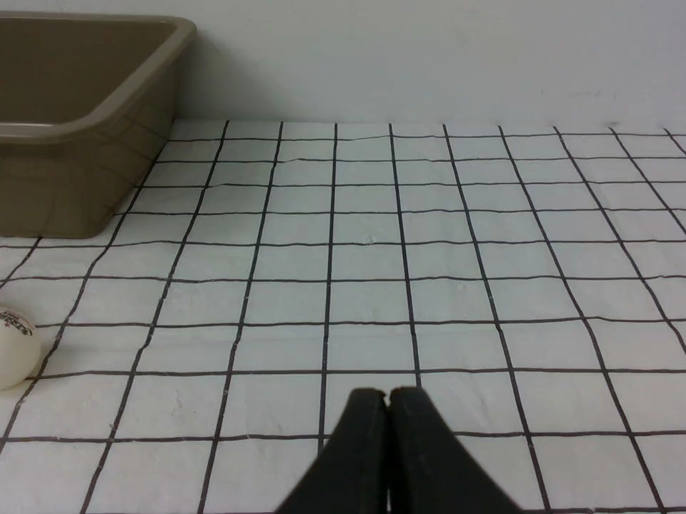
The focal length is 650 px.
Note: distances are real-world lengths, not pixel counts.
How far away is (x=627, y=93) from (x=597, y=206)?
142 mm

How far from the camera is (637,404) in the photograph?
1.027ft

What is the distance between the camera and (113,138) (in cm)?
41.6

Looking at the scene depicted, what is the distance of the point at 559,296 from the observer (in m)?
0.379

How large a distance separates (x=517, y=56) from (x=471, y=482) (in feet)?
1.643

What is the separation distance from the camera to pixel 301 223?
445 millimetres

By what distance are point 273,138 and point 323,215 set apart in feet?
0.420

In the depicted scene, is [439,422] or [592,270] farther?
[592,270]

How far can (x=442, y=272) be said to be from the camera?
1.309ft

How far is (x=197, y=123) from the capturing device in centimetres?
57.4

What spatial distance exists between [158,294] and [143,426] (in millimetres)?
97

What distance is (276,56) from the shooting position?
0.542 m

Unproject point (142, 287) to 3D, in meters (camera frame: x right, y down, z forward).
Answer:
(-0.119, 0.018, 0.391)

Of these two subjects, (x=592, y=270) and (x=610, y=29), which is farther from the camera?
(x=610, y=29)

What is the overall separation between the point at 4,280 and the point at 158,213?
0.106 meters

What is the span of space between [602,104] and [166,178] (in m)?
0.364

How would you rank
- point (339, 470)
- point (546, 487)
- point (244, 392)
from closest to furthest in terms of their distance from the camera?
point (339, 470) → point (546, 487) → point (244, 392)

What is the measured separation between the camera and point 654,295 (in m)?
0.379

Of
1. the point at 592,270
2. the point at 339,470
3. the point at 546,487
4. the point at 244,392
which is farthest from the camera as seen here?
the point at 592,270

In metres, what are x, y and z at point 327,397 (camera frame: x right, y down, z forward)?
(-0.008, 0.070, 0.321)

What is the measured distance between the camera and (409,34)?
0.522 m

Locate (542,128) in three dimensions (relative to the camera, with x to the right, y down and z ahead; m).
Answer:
(0.173, -0.111, 0.558)

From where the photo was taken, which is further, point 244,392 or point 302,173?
point 302,173
